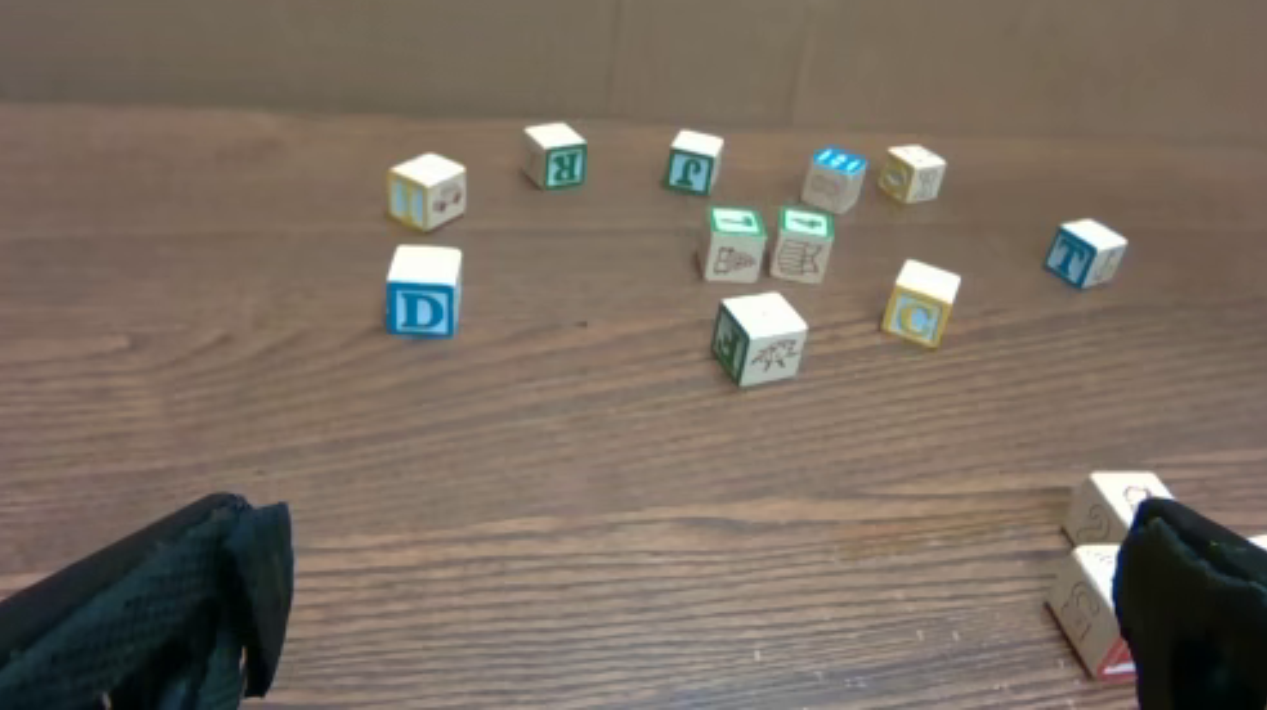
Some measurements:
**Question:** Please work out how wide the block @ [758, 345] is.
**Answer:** Roughly 4.5 centimetres.

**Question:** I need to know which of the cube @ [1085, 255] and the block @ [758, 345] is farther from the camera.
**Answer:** The cube is more distant.

